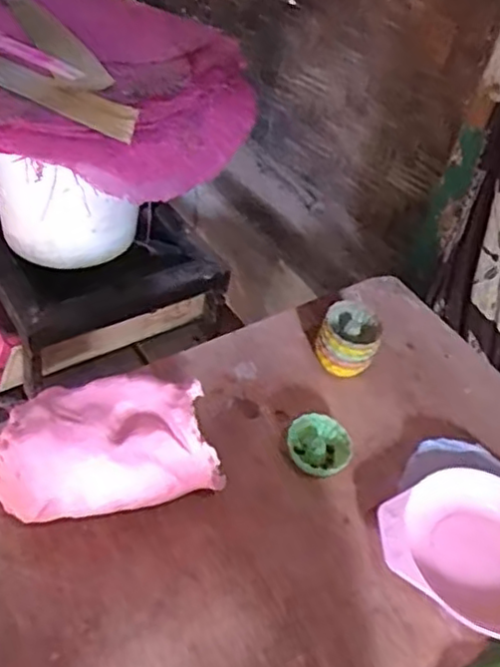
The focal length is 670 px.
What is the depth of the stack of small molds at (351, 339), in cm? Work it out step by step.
Endpoints: (347, 300), (347, 378)
True span ~ 8.6 cm
Apparent span = 378 - 300 = 78 px
Distance = focal length * true span / apparent span = 670 * 8.6 / 78 = 73.9 cm
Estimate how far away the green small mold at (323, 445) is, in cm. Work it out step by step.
Endpoints: (285, 445), (352, 445)
True span ~ 6.5 cm
Apparent span = 352 - 285 = 67 px
Distance = focal length * true span / apparent span = 670 * 6.5 / 67 = 65.0 cm
